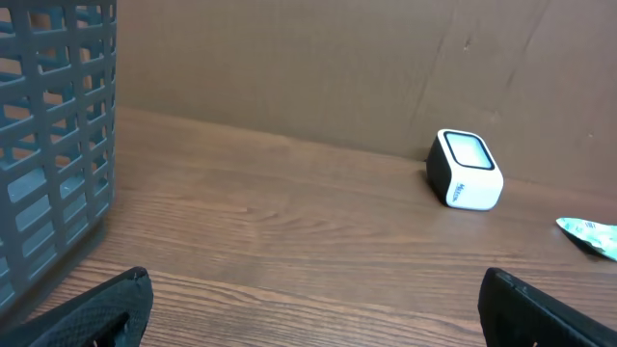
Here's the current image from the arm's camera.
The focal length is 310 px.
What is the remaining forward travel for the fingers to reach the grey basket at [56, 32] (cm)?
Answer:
About 13.0 centimeters
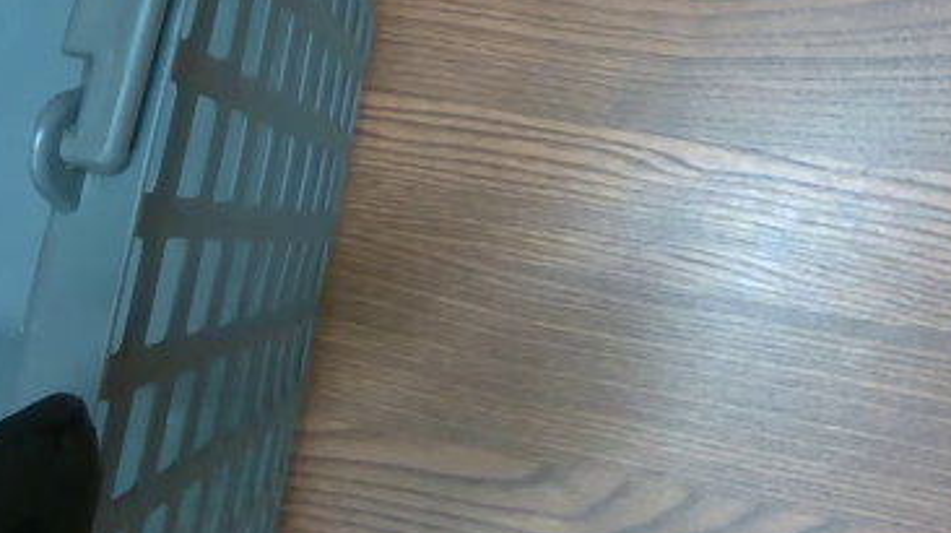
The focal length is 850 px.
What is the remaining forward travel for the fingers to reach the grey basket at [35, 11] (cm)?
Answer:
About 35.8 centimeters
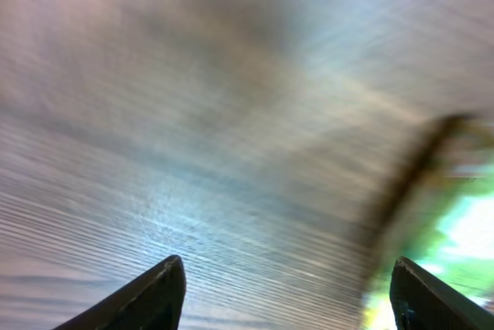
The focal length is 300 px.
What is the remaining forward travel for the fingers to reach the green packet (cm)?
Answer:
About 7.2 centimeters
